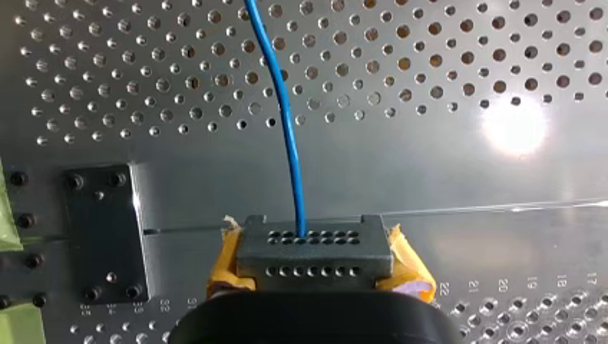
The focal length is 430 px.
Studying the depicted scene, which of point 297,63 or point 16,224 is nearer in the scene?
point 297,63

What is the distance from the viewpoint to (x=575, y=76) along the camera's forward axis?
0.277 meters

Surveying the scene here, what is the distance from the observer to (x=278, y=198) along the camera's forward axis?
0.299m

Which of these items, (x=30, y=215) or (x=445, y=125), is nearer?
(x=445, y=125)

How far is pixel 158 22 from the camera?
0.283 metres

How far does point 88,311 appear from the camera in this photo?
0.319 meters

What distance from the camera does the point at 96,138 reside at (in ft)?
0.979

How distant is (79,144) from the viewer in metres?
0.299

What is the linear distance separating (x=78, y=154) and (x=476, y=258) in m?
0.285

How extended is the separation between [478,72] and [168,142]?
8.28 inches

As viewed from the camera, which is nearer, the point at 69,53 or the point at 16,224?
the point at 69,53

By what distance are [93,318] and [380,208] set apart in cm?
22.4

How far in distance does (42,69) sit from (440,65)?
0.265 meters

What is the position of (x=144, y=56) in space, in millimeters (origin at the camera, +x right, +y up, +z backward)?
(-107, 85, -287)

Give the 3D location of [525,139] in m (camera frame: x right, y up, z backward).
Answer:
(0.144, 0.029, -0.285)

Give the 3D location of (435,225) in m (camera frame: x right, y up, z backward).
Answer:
(0.089, -0.029, -0.297)

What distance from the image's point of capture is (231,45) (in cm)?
28.4

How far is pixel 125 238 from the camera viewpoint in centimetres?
30.4

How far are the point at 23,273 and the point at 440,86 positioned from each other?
12.70 inches

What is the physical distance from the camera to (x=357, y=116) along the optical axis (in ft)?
0.950

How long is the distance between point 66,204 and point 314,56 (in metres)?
0.200
